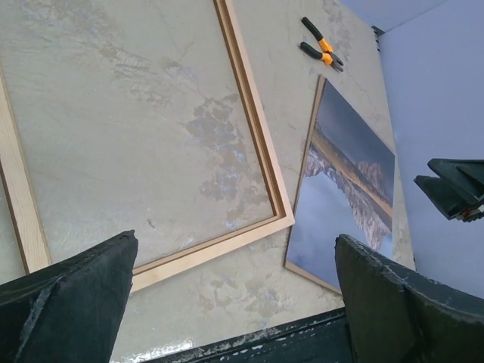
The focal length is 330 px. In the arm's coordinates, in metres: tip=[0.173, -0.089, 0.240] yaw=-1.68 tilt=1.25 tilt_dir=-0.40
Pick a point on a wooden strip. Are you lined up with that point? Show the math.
Wooden strip: at (23, 206)
Going straight down, the gripper lands at: (88, 262)
Gap right in the picture ~ -0.063 m
Gap up in the picture ~ 0.042 m
Picture right, in the arm's axes = (cos(yaw), sin(yaw)) = (cos(-1.68), sin(-1.68)) = (-0.109, -0.994)
Picture up, in the arm's axes = (-sin(yaw), cos(yaw)) = (0.994, -0.109)
Move = gap right * picture right + gap up * picture up = -0.063 * (-0.109, -0.994) + 0.042 * (0.994, -0.109) = (0.049, 0.058) m
New position = tip + move = (0.173, -0.089) + (0.049, 0.058) = (0.222, -0.031) m
Distance to move = sqrt(0.049**2 + 0.058**2) = 0.076 m
Lined up (within 0.02 m)? 0.076 >= 0.02, so no
